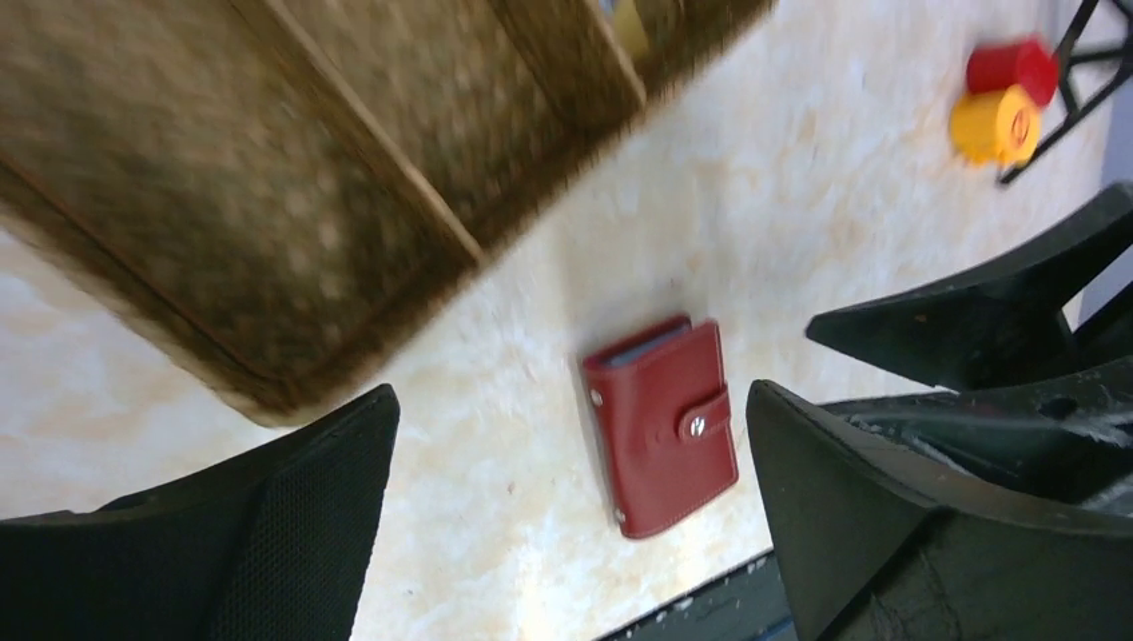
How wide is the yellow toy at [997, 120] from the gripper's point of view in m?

0.062

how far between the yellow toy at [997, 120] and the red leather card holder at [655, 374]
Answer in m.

0.316

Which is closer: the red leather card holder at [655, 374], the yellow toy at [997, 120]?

red leather card holder

